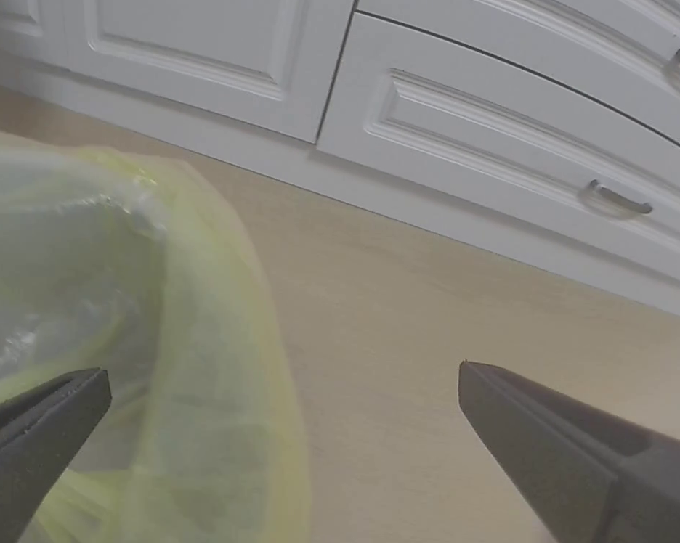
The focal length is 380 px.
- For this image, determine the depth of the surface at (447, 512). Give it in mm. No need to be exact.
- roughly 328 mm
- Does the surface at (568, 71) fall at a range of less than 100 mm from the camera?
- no
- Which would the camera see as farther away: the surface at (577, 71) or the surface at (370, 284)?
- the surface at (370, 284)
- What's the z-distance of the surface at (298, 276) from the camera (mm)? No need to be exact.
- roughly 441 mm
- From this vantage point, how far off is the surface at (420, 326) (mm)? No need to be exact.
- roughly 449 mm
